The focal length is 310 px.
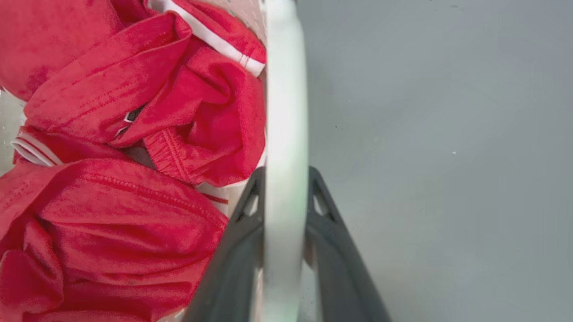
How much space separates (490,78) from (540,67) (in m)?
0.056

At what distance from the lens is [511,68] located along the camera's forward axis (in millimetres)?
349

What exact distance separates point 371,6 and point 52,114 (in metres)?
0.334

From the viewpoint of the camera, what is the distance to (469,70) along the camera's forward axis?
352 mm

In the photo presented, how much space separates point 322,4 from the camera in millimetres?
368

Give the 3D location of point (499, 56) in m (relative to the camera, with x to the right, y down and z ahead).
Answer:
(0.237, -0.117, 0.349)

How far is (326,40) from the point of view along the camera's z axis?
365mm

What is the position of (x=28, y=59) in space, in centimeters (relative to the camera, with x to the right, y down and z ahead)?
(-16.3, -6.4, 18.9)

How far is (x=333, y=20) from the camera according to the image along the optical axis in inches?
14.42

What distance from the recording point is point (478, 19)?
347mm

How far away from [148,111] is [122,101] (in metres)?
0.016

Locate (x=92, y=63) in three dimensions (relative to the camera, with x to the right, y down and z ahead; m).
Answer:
(-0.114, -0.058, 0.180)

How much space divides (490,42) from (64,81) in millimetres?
406

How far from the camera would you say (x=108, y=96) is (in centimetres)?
18.5

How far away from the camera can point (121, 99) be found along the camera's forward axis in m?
0.186

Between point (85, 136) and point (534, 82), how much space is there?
1.436 ft

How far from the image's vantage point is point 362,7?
363mm
